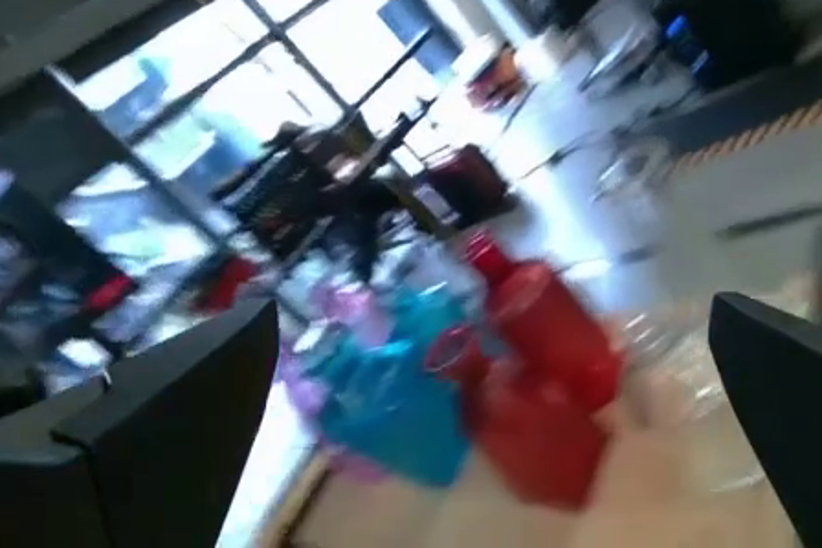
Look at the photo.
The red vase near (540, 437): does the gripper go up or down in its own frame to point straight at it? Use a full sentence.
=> In gripper coordinates, pointing straight at the red vase near (540, 437) requires the gripper to move down.
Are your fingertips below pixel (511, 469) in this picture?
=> No.
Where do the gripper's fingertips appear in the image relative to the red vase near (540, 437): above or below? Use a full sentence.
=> In the image, the gripper's fingertips are above the red vase near (540, 437).
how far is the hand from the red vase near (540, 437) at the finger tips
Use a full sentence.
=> The gap between the jaw tips and the red vase near (540, 437) is about 236 mm.
